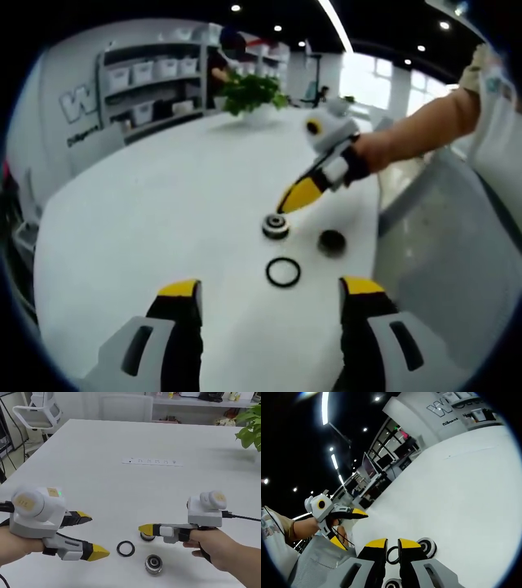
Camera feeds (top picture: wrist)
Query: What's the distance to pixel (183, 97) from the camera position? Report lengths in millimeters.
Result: 2255
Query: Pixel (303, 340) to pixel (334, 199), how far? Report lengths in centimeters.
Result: 27.3
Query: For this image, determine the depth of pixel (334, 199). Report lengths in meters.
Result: 0.343
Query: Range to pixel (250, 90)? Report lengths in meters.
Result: 0.681
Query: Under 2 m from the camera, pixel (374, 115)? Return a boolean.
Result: false
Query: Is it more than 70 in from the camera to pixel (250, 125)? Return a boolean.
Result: false
